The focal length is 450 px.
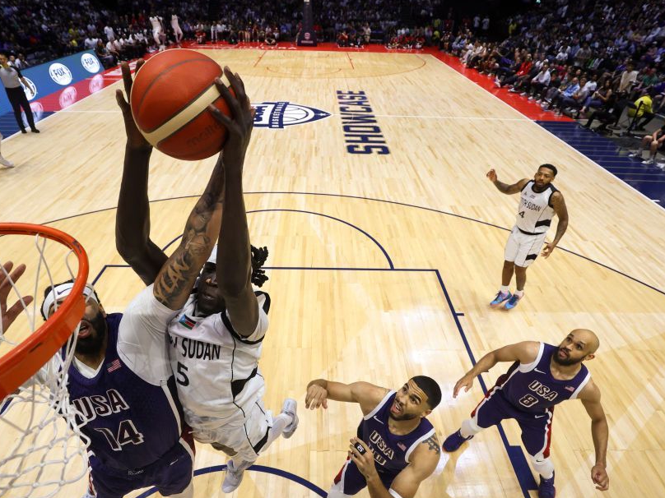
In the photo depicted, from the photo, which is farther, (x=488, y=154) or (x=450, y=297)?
(x=488, y=154)

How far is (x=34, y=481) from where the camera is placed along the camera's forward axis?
9.99 feet

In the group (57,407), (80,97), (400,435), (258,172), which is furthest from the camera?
(80,97)

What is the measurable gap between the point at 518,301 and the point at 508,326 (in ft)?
1.57

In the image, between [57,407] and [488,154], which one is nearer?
[57,407]

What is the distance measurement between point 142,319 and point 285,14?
1107 inches

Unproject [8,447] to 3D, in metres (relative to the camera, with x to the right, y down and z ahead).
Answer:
(-2.38, 1.46, 3.21)

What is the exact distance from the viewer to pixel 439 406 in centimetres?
389

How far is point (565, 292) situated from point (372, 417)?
12.4ft

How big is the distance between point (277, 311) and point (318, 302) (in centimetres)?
48

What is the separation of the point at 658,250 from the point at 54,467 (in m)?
7.44

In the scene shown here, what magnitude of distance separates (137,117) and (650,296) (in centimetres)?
599

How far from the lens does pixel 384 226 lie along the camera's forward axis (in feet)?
21.5

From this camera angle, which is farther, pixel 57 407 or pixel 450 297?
pixel 450 297

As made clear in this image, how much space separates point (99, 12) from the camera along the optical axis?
25.6 meters

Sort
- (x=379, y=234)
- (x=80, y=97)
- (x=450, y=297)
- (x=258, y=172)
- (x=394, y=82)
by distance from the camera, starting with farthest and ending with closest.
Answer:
(x=394, y=82) → (x=80, y=97) → (x=258, y=172) → (x=379, y=234) → (x=450, y=297)

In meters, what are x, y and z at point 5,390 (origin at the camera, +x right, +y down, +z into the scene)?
(-0.96, 0.42, 1.29)

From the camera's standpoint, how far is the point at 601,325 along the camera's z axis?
16.2 ft

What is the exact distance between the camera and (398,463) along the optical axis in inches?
100

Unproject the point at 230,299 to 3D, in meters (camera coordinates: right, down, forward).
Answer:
(-0.34, 0.17, 1.48)

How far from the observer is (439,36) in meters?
24.0

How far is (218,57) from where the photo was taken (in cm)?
1940

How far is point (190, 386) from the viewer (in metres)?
1.98
